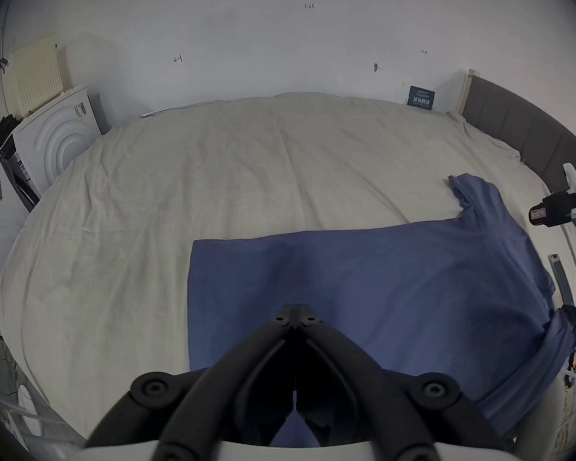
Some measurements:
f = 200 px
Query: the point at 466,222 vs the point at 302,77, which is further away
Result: the point at 302,77
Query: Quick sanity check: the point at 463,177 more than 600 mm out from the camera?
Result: no
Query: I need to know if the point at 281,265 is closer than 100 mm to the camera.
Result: no
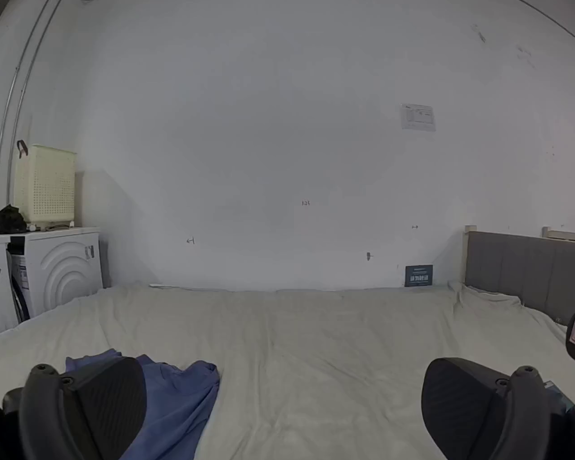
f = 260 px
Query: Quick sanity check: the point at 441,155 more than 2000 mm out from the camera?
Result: no
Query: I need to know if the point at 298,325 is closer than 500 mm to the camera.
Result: no
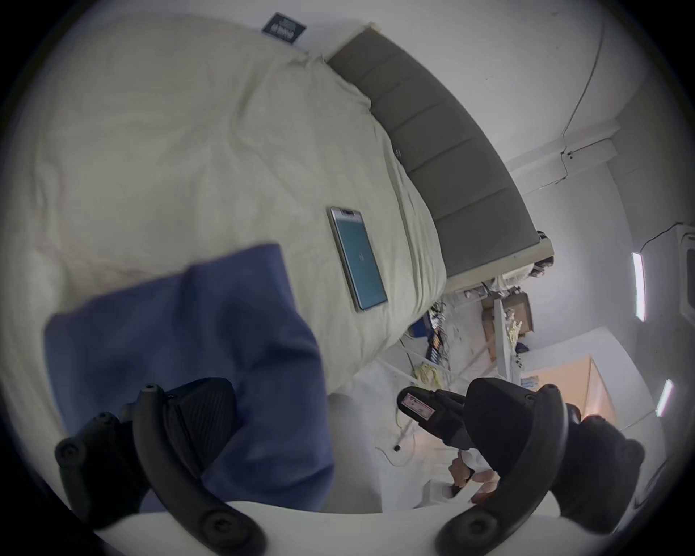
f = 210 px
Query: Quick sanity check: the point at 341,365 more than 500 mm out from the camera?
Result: no
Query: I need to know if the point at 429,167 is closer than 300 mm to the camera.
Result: no
